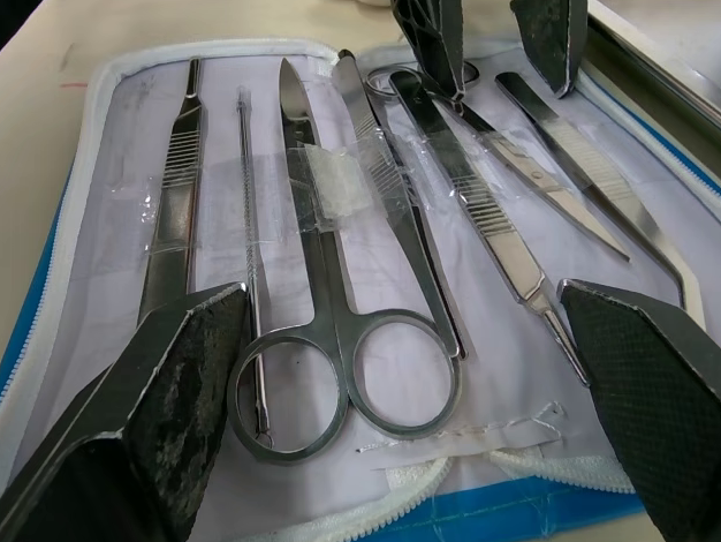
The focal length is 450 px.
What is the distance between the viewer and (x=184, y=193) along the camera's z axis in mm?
126

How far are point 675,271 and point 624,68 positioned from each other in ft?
0.334

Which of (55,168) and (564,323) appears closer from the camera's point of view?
(564,323)

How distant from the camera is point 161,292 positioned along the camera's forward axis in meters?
0.105

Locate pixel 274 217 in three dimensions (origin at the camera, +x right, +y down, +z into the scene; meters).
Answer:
(-0.023, -0.014, 0.119)

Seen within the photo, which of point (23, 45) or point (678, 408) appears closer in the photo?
point (678, 408)

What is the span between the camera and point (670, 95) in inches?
5.99

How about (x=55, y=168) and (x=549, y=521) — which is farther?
(x=55, y=168)

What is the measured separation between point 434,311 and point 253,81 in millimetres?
116

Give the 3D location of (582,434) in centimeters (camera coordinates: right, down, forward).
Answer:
(4.4, 3.2, 8.8)

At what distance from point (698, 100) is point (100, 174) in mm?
188

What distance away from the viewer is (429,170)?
0.425 ft

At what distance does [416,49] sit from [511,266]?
9.7 cm

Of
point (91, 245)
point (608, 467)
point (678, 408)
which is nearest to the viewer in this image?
point (678, 408)

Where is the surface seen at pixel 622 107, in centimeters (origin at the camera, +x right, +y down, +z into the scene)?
(9.0, -5.6, 15.4)

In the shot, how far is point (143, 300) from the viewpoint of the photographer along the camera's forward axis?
104mm

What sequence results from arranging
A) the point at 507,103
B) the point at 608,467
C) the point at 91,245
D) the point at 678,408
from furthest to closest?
the point at 507,103 → the point at 91,245 → the point at 608,467 → the point at 678,408

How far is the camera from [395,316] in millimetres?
100

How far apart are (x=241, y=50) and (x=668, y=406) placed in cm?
18.0

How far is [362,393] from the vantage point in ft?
0.299

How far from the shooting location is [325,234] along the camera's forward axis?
0.114m

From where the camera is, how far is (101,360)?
0.094 meters

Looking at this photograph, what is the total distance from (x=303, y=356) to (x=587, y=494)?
2.38 inches
